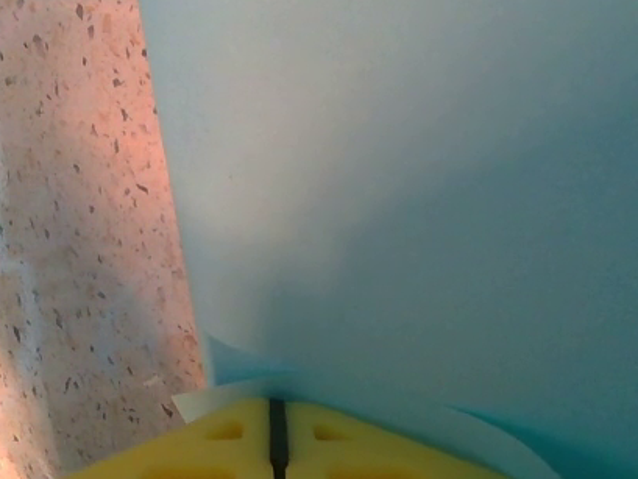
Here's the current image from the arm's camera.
<question>Is it the spot at pixel (187, 287) or the sheet at (473, 134) that's farther from the camera? Format: JSON</question>
<answer>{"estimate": "spot at pixel (187, 287)"}</answer>
<question>Estimate the distance between the camera and the spot at pixel (53, 216). Use centimetres. Roughly is fine. Format: JSON</question>
<answer>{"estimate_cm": 13}</answer>
<question>Estimate, in the real 3D scene, the distance from the spot at pixel (109, 431) to the sheet at (473, 134). Use centimetres. Roughly is fine. Format: JSON</question>
<answer>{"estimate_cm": 11}</answer>
<question>How far into the scene is the spot at pixel (66, 100), counting from the camera? Use centimetres. Roughly is fine. Format: JSON</question>
<answer>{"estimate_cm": 11}</answer>
<question>The spot at pixel (241, 31) and the spot at pixel (53, 216): distance? Use centimetres. Roughly is fine. Format: JSON</question>
<answer>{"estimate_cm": 7}</answer>
<question>How far does the spot at pixel (534, 417) lie from the point of view of this shot? Use centimetres. Roughly is fine. Format: JSON</question>
<answer>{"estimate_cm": 7}</answer>
<question>The spot at pixel (109, 431) and the spot at pixel (375, 125): which is further from the camera? Format: JSON</question>
<answer>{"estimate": "spot at pixel (109, 431)"}</answer>
<question>How far from the camera would you say the spot at pixel (241, 31) is? Use centimetres. Roughly is fine. Format: JSON</question>
<answer>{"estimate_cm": 8}</answer>
